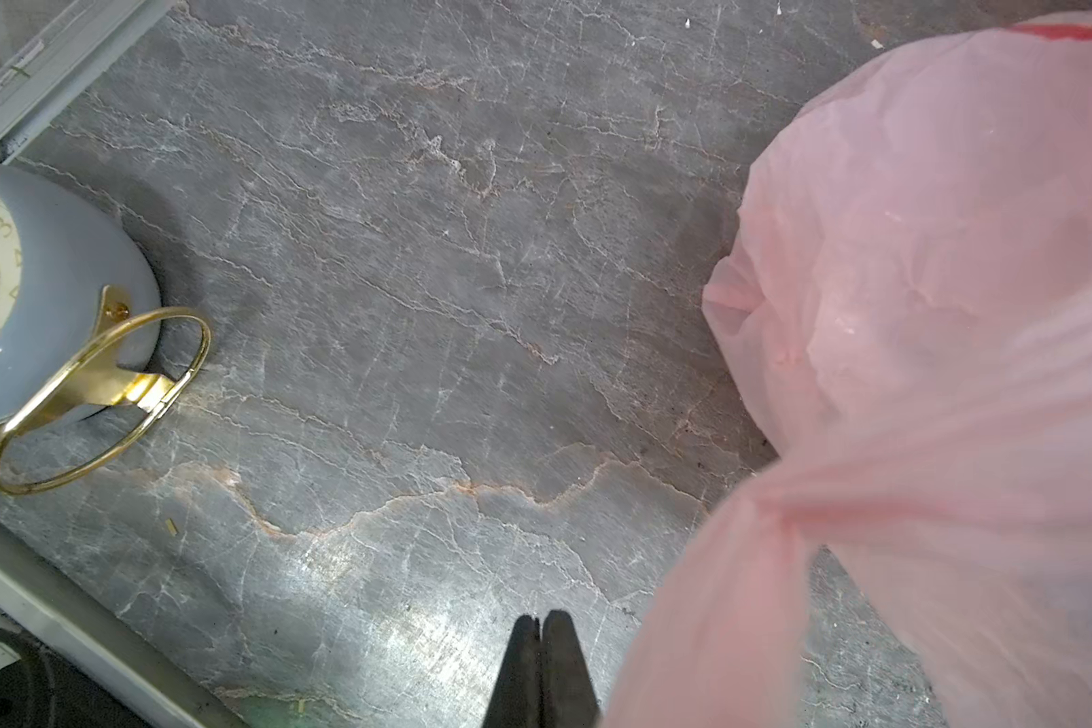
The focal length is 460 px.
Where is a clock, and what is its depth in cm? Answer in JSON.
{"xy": [25, 293], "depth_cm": 14.2}
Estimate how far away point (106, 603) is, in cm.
18.1
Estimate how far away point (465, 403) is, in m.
0.207
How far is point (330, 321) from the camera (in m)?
0.204
